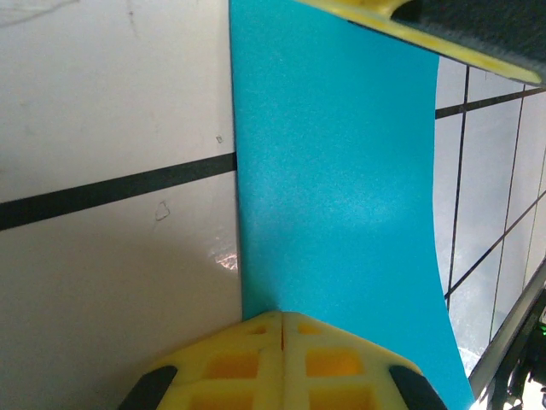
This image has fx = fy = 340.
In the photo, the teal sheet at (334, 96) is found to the right of the gripper.
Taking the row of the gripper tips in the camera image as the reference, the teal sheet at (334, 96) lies above it.
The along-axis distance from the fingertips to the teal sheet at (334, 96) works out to 3 centimeters.
